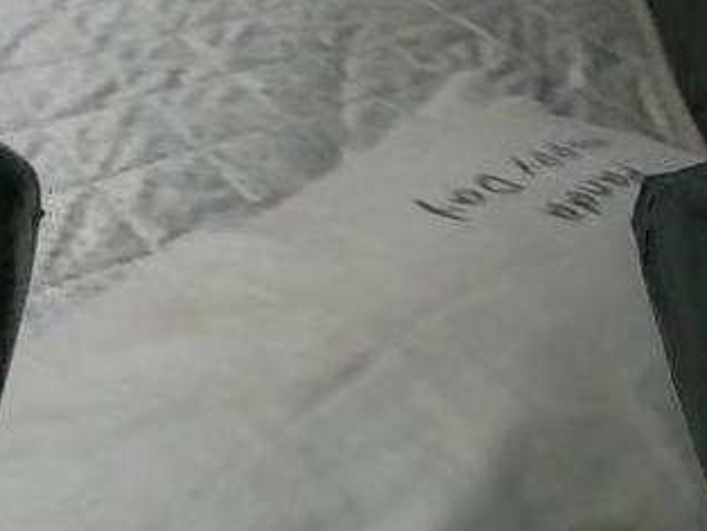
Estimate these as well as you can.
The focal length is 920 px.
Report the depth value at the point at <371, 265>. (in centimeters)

About 43.3 cm

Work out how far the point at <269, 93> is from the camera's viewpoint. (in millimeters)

About 828 mm

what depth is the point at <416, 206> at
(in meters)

About 0.477 m

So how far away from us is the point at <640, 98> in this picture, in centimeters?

About 89.2 cm

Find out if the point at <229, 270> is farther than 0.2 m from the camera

Yes

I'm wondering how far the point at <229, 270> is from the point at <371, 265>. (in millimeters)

About 68 mm

